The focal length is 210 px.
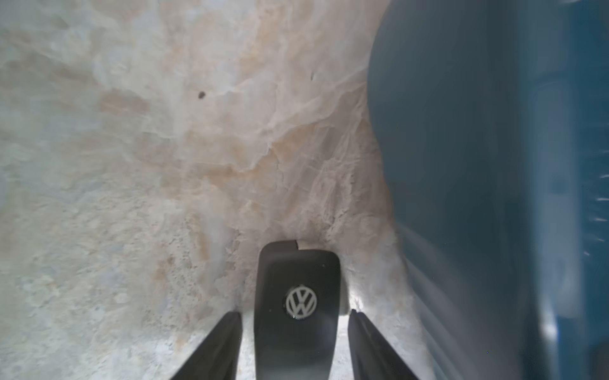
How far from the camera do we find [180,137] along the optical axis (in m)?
0.08

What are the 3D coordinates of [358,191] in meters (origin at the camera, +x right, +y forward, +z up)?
(0.026, 0.089, 0.003)

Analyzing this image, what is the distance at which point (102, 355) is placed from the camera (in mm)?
93

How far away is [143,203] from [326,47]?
89 mm

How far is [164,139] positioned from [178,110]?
0.01 meters

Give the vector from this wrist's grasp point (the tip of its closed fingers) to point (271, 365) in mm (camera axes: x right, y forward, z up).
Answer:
(-10, -13, -10)

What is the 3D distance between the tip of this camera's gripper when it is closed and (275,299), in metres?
0.02

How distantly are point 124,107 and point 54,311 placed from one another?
84 mm

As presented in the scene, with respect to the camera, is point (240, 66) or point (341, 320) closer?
point (240, 66)

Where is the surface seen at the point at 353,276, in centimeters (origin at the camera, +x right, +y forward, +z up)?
(2.5, 9.6, -3.3)

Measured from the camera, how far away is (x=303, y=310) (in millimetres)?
79

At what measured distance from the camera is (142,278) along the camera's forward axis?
8.8 centimetres

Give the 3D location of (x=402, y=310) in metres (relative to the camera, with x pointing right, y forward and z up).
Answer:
(0.051, 0.102, -0.050)

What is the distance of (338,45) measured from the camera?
7.8 cm

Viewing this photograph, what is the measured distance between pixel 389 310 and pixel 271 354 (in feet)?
0.19

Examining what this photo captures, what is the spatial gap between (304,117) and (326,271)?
0.06 m

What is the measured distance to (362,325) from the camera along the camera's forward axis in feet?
0.26

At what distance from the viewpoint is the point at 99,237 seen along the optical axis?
0.274 ft

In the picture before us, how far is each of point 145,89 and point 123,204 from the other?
0.135 feet

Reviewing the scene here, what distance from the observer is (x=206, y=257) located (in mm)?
89

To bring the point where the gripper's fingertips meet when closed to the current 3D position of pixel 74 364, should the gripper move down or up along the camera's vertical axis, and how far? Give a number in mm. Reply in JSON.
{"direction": "down", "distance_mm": 17}

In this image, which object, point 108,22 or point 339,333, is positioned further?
point 339,333

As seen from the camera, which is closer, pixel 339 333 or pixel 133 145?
pixel 133 145

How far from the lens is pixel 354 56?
0.08 metres

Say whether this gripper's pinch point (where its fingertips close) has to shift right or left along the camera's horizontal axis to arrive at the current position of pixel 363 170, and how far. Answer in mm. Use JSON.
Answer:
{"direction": "right", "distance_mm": 27}
